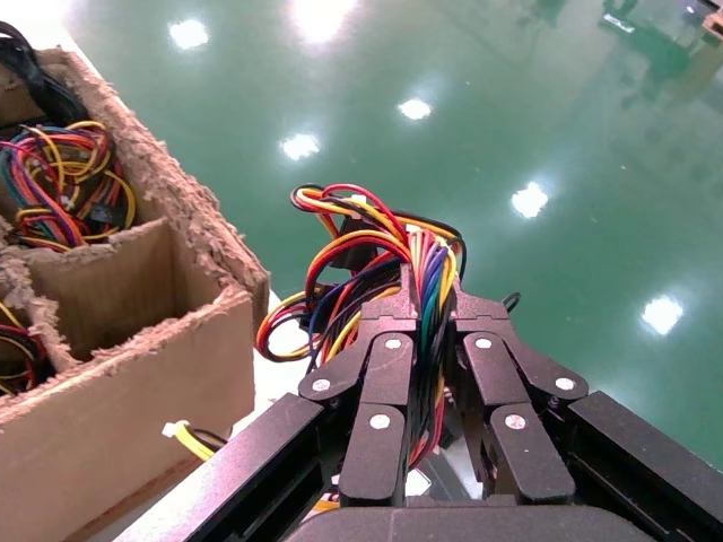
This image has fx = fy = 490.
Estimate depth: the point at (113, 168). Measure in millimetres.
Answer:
372 millimeters.
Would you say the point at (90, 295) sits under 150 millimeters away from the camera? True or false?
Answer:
False.
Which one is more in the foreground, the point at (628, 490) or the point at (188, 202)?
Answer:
The point at (628, 490).
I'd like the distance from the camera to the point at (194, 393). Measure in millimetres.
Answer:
309 millimeters.
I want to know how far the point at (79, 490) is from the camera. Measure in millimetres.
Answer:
290 millimeters.
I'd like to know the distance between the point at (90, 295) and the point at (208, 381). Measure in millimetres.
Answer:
100 millimeters.
